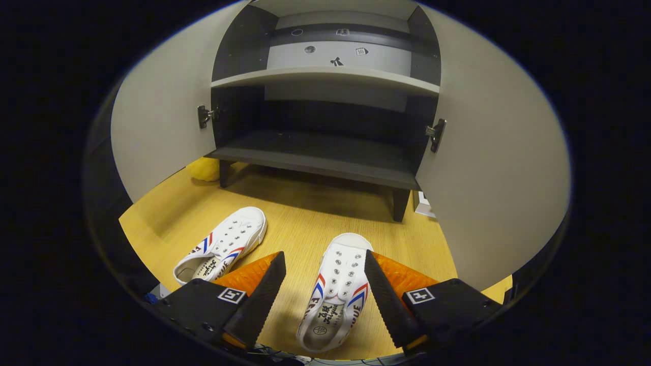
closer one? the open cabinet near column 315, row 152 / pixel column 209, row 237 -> In this photo, of the open cabinet near column 315, row 152 and pixel column 209, row 237, the one closer to the camera is pixel column 209, row 237.
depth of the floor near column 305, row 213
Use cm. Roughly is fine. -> The estimated depth of the floor near column 305, row 213 from the camera is 33 centimetres.
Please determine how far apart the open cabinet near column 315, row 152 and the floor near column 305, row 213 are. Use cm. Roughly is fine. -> The direct distance between the open cabinet near column 315, row 152 and the floor near column 305, row 213 works out to 14 centimetres.
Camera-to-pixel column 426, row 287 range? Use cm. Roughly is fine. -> Pixel column 426, row 287 is at a depth of 6 centimetres.
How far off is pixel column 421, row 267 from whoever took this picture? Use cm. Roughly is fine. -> In camera coordinates, pixel column 421, row 267 has a depth of 22 centimetres.
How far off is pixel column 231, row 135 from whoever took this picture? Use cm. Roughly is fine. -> Pixel column 231, row 135 sits 36 centimetres from the camera.
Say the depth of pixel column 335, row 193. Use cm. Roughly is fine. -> The distance between the lens and pixel column 335, row 193 is 39 centimetres.
